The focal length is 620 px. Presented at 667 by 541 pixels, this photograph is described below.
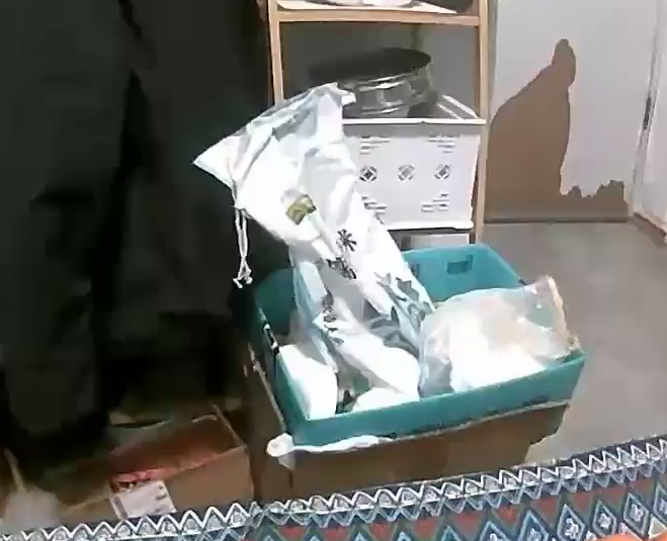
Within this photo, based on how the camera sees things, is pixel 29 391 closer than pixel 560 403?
Yes

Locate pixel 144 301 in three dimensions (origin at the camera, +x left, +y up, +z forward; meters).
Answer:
(0.216, -0.032, 0.691)

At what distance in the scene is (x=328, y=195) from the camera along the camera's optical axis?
72.0cm

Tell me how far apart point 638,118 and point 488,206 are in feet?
1.999

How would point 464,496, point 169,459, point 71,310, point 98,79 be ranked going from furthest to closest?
point 169,459 > point 71,310 > point 98,79 > point 464,496

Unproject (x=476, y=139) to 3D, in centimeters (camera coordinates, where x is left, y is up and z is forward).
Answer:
(-20.0, 18.8, 84.5)

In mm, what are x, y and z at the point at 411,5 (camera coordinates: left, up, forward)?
(-125, 412, 892)

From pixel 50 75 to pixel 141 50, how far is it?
10.2 cm

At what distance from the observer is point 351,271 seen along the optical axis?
2.088 feet

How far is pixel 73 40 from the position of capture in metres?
0.517

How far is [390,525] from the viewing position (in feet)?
1.455

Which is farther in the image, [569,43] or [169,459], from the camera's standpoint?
[569,43]

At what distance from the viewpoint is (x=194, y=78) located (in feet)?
2.026

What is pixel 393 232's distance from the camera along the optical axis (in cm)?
88.9

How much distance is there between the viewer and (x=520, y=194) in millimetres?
1877

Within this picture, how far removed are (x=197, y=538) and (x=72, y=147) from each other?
363 mm

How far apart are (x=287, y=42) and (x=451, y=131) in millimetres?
370

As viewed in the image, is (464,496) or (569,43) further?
(569,43)

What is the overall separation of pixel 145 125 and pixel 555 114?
4.864 ft

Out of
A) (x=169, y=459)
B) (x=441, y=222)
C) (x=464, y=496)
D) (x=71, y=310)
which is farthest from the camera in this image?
(x=441, y=222)

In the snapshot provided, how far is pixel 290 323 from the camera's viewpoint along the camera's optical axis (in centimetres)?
74.5

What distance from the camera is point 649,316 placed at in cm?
146.5

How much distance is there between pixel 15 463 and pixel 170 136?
63.5cm
